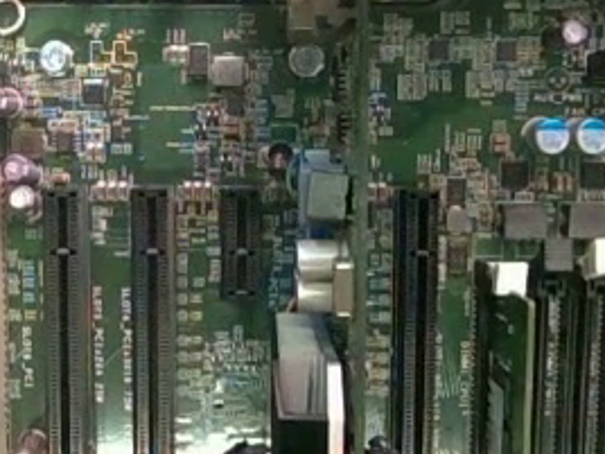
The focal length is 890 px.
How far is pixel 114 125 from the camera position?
0.677 feet

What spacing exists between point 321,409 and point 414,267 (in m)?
0.084

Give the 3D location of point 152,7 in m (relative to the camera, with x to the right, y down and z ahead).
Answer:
(-0.035, -0.051, 0.204)

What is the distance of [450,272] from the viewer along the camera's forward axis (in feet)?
0.701

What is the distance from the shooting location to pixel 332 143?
0.686ft

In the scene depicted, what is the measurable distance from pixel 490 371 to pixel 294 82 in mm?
83

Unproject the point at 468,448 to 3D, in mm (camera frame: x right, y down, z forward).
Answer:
(40, 53, 218)

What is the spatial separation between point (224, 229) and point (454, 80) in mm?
64

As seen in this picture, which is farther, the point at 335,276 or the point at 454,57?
the point at 454,57

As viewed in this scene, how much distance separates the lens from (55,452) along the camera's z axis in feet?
0.696

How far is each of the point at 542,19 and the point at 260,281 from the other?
0.090 metres

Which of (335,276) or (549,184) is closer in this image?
(335,276)

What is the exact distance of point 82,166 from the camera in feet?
0.678

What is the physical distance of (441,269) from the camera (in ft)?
0.701

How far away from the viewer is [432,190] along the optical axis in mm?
209

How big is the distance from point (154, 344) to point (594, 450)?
0.109 m

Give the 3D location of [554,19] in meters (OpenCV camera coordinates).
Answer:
(0.059, -0.049, 0.209)

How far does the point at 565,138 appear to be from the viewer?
0.205 meters

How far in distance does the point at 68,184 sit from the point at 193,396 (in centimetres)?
5.9

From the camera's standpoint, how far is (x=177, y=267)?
211mm
